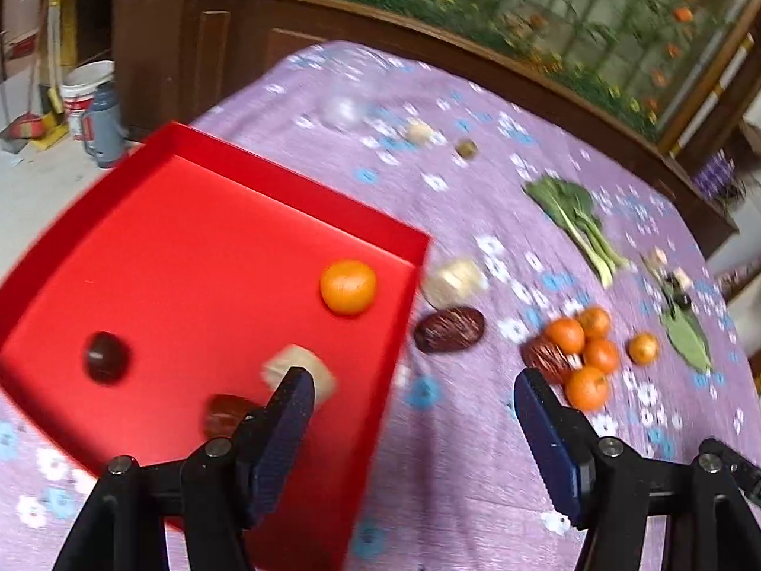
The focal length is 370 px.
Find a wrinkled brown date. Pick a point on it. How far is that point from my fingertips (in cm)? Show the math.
Where the fingertips would meet: at (414, 372), depth ~ 13.1 cm
Wrinkled brown date: at (447, 331), depth ~ 23.3 cm
Ahead = object depth - fingertip depth = 23.3 - 13.1 = 10.2 cm
Right of the fingertips ~ 2.1 cm
Down from the fingertips ~ 0.0 cm
Straight-line distance = sqrt(ahead**2 + right**2 + down**2) = sqrt(10.2**2 + 2.1**2 + 0.0**2) = 10.4 cm
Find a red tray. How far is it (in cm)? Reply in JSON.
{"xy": [197, 253], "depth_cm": 21.1}
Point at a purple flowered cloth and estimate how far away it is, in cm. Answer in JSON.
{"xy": [463, 552], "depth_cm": 16.1}
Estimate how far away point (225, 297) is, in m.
0.203
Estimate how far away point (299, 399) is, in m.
0.099
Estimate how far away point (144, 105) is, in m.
1.106
